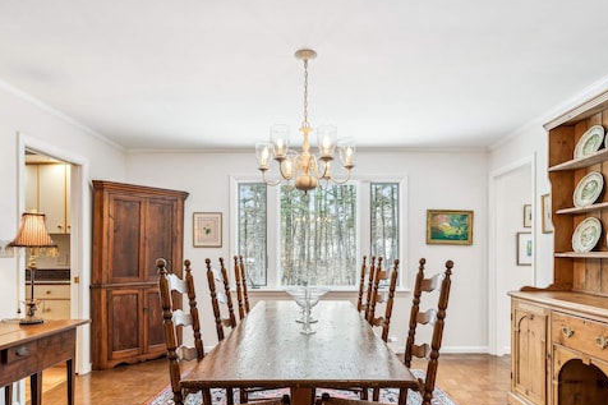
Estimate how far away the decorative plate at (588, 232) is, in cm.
310.2
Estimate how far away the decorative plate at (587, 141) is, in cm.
305.1
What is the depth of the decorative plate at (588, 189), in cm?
308.8
